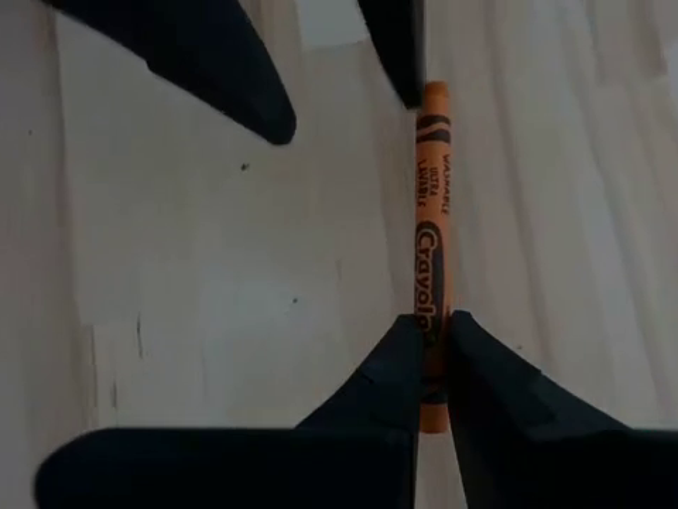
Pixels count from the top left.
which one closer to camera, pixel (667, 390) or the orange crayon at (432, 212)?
orange crayon at (432, 212)
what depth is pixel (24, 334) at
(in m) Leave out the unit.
0.17
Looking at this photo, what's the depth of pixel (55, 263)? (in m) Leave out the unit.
0.18
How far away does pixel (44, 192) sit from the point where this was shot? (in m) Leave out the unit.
0.18
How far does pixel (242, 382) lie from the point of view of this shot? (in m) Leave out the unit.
0.16
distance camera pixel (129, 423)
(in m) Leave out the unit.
0.17
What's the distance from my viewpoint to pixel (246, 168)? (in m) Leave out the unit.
0.18
